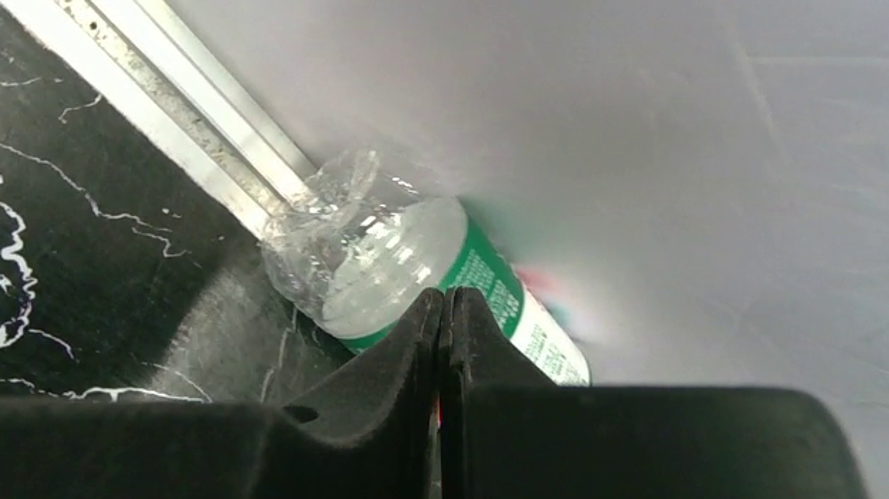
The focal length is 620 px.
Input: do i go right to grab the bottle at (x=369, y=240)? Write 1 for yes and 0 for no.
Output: 0
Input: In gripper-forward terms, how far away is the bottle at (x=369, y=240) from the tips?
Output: 3.6 cm ahead.
